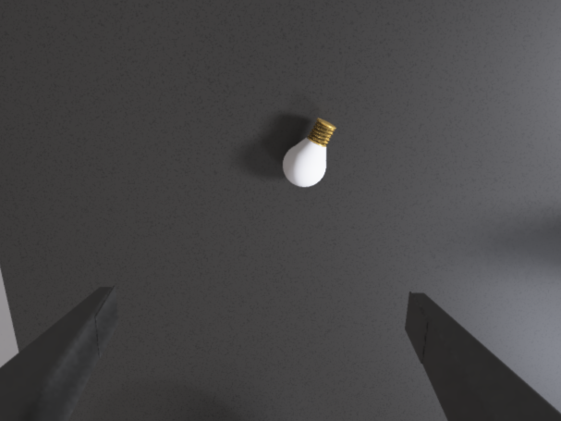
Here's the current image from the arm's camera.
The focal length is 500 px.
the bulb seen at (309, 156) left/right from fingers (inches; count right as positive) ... +1.1
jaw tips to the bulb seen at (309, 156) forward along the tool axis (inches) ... 5.6
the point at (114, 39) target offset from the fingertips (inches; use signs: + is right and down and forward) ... -3.8, -3.6, +6.7
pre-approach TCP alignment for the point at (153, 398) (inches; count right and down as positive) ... -3.6, +7.3
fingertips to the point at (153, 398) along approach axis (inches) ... 6.8
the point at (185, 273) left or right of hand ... left
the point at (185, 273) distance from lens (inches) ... 14.4
